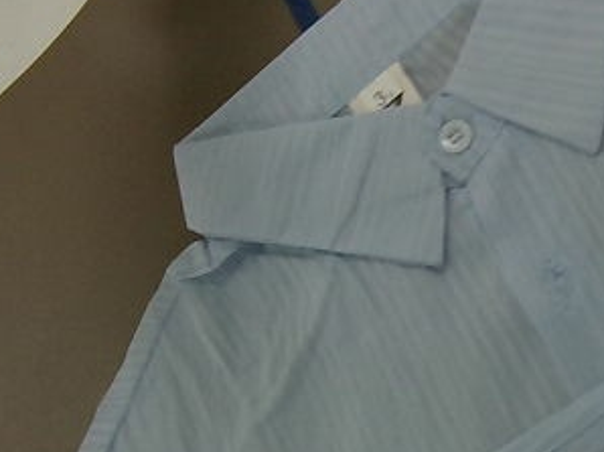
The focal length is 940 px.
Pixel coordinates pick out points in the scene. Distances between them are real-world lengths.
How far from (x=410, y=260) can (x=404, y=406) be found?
2.09 inches

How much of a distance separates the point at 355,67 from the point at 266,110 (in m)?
0.04

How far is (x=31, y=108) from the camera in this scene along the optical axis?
0.48 m

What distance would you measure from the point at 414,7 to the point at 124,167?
0.15 metres

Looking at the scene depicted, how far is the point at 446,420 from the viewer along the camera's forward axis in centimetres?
32.1

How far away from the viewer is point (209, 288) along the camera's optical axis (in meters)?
0.39

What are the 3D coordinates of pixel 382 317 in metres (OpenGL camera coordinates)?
(0.030, -0.034, -0.345)

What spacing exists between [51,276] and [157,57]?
11.3 cm

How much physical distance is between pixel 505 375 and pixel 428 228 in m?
0.06

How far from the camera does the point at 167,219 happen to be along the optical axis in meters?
0.42

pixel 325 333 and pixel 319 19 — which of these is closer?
pixel 325 333

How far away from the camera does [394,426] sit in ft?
1.09

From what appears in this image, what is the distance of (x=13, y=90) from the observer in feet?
1.61

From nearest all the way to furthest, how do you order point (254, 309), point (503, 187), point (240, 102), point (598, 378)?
point (598, 378) → point (503, 187) → point (254, 309) → point (240, 102)

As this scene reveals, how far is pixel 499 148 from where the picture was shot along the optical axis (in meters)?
0.33

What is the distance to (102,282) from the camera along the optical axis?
0.43 metres

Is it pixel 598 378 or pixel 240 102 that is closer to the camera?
pixel 598 378

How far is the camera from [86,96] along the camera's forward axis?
1.512 feet

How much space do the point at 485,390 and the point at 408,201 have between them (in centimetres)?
7.7

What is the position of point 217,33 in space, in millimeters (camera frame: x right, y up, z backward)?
(-36, 83, -420)

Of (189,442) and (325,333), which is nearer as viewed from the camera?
(325,333)

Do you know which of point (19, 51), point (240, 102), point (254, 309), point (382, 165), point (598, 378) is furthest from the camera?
point (19, 51)

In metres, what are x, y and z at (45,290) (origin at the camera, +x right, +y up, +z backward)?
(-0.119, -0.031, -0.450)
